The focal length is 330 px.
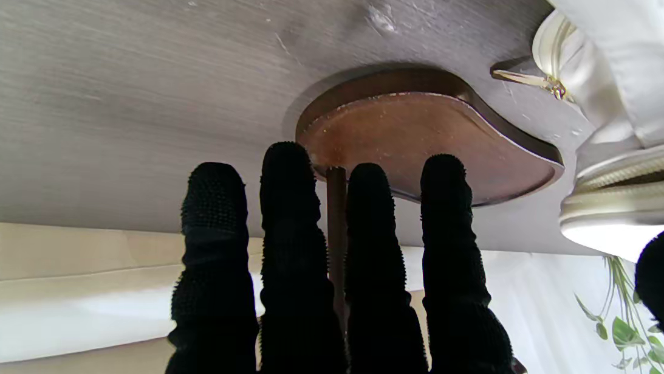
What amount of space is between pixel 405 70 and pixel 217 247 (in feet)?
0.391

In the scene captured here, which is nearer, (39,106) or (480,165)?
(39,106)

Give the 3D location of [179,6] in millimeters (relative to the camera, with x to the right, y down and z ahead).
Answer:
(-56, -67, 127)

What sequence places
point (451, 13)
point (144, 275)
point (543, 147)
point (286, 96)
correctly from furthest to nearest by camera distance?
1. point (144, 275)
2. point (543, 147)
3. point (286, 96)
4. point (451, 13)

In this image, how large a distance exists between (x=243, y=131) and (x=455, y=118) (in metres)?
0.123

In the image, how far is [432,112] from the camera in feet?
0.578

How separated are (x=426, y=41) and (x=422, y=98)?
2.9 centimetres

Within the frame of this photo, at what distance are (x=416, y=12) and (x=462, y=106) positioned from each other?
0.062 meters

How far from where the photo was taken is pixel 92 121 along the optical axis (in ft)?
0.616

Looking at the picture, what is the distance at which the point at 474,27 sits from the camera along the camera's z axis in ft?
0.446

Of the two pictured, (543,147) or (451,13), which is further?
(543,147)

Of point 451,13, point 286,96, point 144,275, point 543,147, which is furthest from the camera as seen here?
point 144,275

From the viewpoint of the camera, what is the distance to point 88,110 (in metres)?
0.181

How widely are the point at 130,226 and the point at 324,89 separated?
27.6cm

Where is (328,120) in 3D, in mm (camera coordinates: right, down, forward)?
(-1, -36, 179)

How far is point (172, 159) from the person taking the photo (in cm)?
22.5

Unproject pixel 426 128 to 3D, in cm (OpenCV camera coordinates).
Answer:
(5.7, -3.5, 19.3)

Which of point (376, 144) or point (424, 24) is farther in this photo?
point (376, 144)

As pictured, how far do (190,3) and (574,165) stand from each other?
31.2 cm

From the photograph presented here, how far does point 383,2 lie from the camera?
0.124 meters

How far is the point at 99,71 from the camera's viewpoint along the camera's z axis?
0.509 feet

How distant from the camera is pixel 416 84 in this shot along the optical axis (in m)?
0.159

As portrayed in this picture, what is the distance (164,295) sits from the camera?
37.4 centimetres
